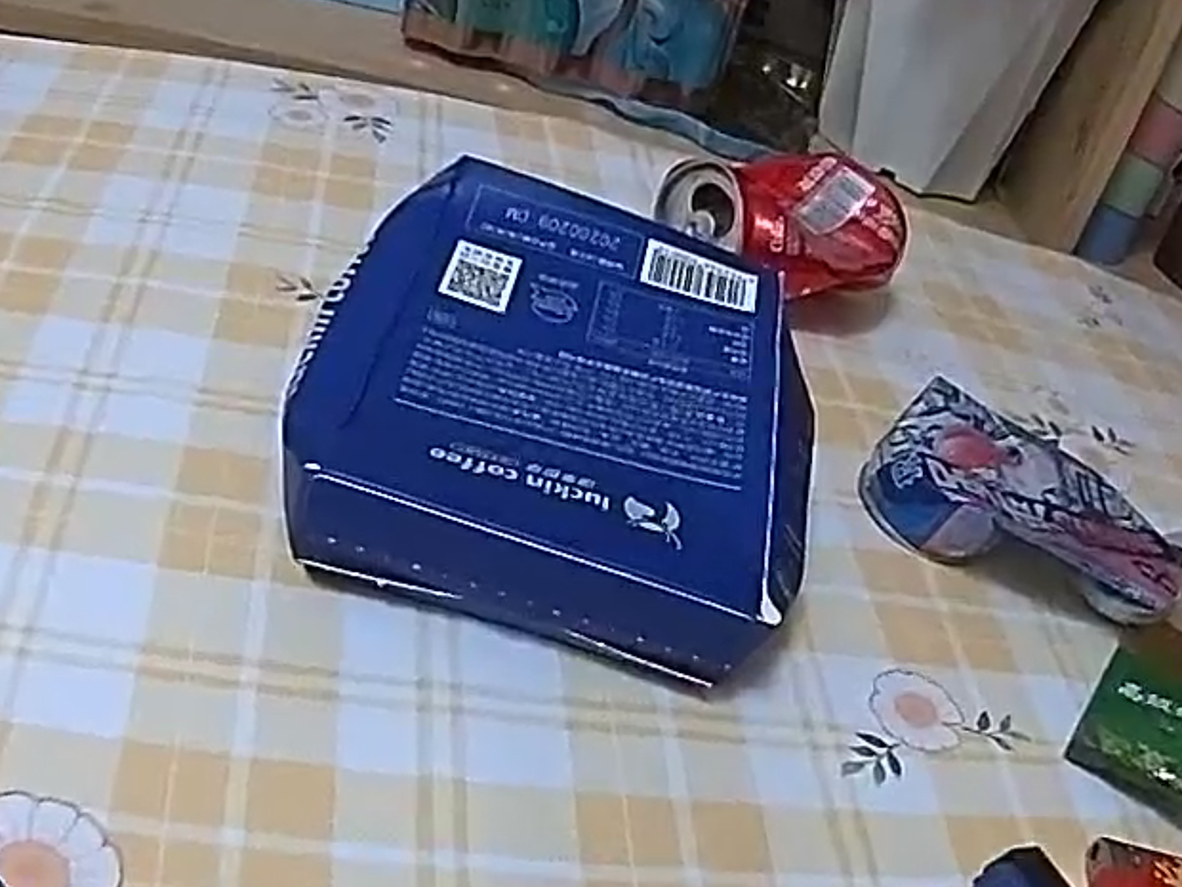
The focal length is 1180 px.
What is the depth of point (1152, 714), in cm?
32.7
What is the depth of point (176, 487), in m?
0.316
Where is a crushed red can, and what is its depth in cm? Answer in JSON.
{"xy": [835, 201], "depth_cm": 47.6}
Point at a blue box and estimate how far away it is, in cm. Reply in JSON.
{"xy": [550, 407], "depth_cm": 31.6}
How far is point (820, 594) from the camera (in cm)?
34.8
